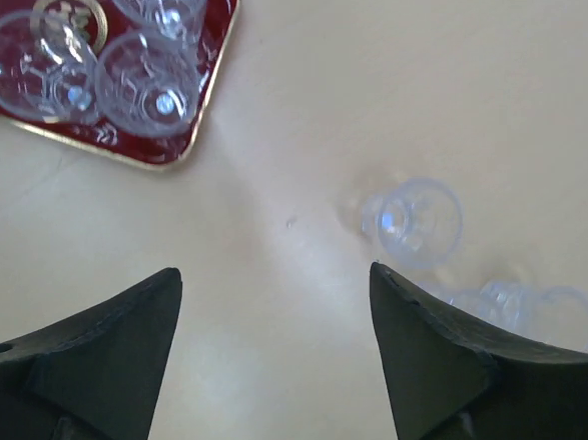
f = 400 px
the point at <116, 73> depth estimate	11.7 inches.
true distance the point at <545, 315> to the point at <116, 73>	17.1 inches.
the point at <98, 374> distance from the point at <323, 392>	11.8 inches.
